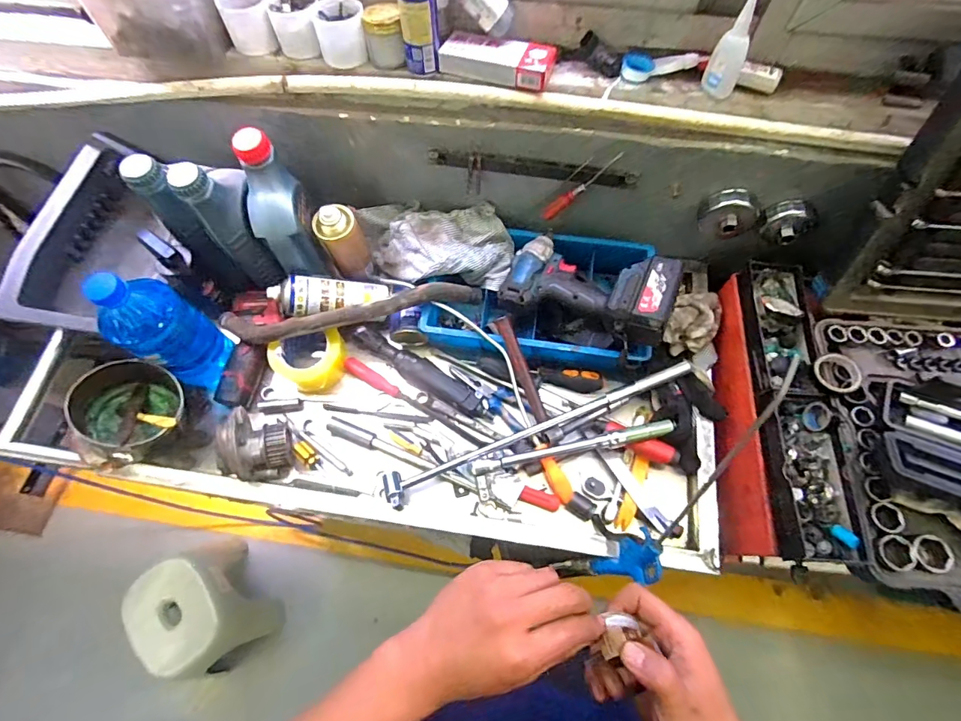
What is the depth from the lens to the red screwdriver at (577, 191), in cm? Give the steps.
Edges: (542, 218), (625, 153)
Physical size across the line of sight ≈ 15.5 cm
Apparent size = √((625 − 542)² + (218 − 153)²) = 105 px
Focal length ≈ 450 px
Distance from the camera = focal length × physical size ÷ apparent size = 450 × 15.5 ÷ 105 = 66.4 cm
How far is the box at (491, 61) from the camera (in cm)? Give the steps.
Edges: (438, 52), (552, 70)
Physical size across the line of sight ≈ 14.6 cm
Apparent size = √((552 − 438)² + (70 − 52)²) = 115 px
Distance from the camera = focal length × physical size ÷ apparent size = 450 × 14.6 ÷ 115 = 57.1 cm
